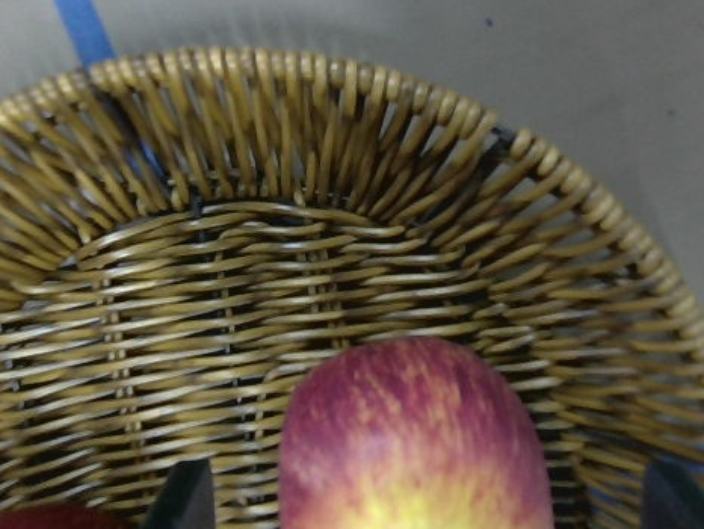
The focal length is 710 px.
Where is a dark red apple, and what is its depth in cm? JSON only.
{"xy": [416, 496], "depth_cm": 14.9}
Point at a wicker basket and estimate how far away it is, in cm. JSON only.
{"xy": [114, 266], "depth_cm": 20.5}
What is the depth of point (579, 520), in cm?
21.4
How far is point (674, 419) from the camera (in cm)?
18.4
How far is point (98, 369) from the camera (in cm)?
21.1
